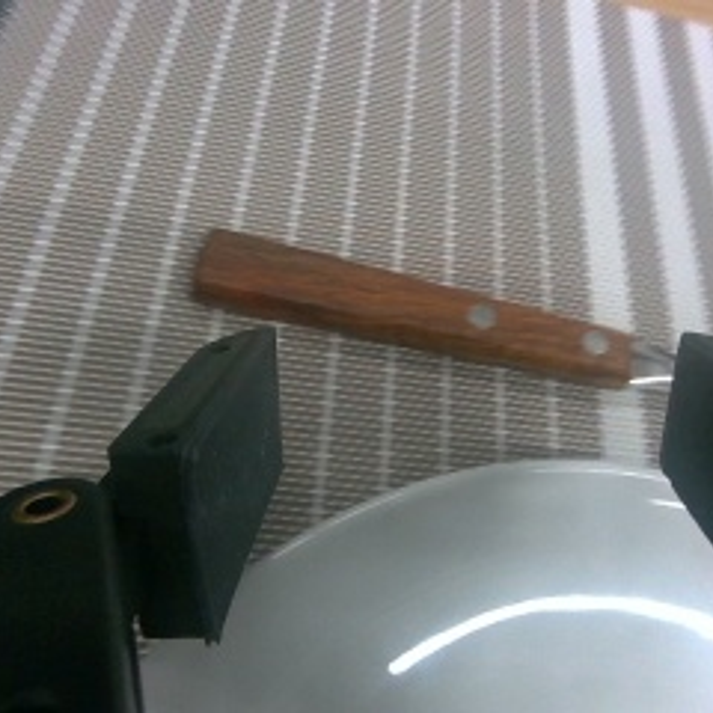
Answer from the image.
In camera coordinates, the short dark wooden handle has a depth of 0.13 m.
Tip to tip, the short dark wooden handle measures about 0.10 m.
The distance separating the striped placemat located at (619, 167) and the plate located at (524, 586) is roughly 0.12 m.
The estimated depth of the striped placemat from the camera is 0.19 m.
